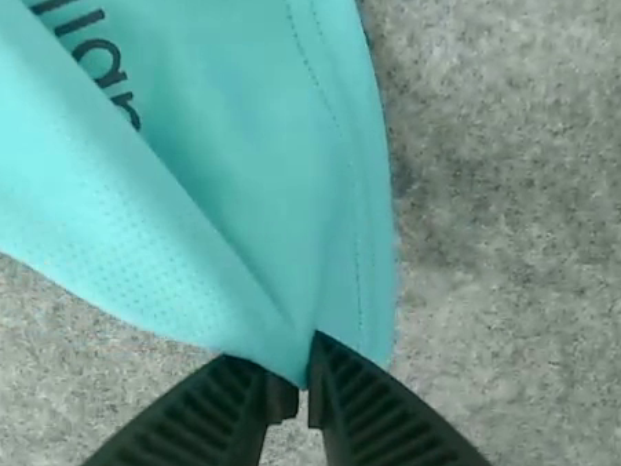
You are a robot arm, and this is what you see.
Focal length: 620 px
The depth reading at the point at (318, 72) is 0.158 metres.
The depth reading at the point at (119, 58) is 0.151 metres.
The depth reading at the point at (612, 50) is 0.167 metres.
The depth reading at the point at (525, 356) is 0.199 metres.
